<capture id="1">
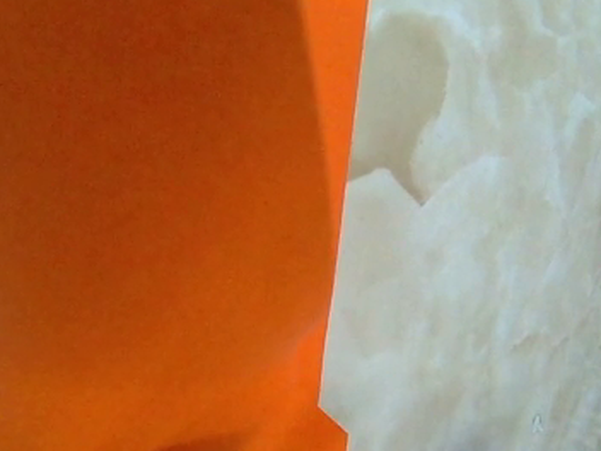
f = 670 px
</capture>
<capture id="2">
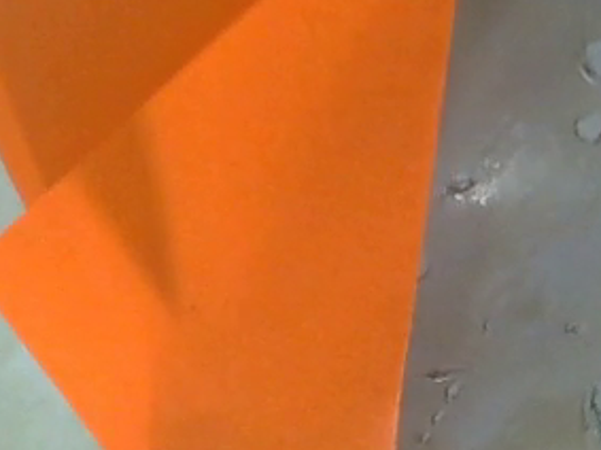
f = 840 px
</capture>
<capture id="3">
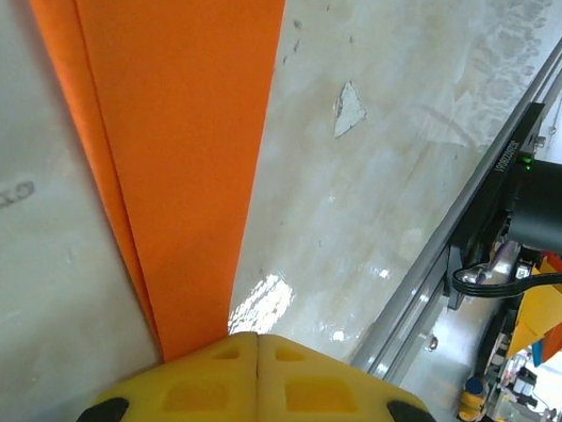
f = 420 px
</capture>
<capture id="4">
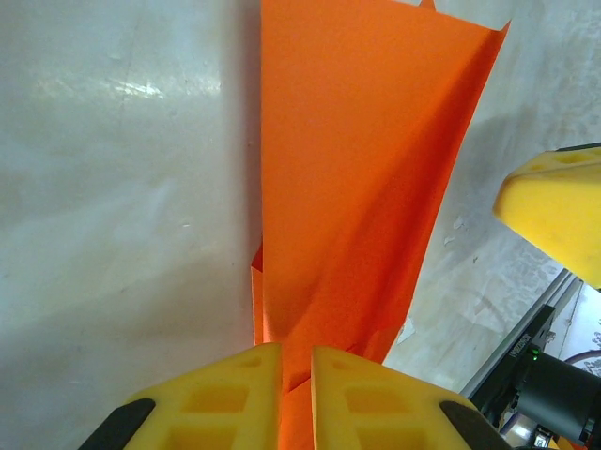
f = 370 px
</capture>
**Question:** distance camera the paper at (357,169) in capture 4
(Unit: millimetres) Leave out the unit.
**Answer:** 111

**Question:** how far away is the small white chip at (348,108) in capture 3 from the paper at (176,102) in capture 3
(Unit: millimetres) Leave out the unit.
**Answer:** 57

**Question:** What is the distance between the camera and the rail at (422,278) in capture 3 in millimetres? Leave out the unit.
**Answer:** 223

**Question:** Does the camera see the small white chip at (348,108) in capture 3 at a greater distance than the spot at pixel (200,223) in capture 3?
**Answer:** Yes.

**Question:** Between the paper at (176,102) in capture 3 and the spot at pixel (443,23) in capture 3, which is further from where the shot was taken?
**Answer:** spot at pixel (443,23) in capture 3

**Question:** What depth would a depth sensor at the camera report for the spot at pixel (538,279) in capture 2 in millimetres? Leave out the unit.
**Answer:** 131

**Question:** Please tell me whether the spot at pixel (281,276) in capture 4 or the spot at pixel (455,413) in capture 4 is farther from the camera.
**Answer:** spot at pixel (281,276) in capture 4

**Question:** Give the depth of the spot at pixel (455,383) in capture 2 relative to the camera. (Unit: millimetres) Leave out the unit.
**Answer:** 132

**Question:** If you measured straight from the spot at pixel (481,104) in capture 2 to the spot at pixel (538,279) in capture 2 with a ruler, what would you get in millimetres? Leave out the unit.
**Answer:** 30

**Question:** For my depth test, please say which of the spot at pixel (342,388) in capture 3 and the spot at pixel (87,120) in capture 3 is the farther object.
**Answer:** spot at pixel (342,388) in capture 3

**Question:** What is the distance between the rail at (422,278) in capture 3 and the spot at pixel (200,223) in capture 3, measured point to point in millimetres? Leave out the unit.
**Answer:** 178

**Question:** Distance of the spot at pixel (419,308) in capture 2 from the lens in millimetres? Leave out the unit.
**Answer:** 134

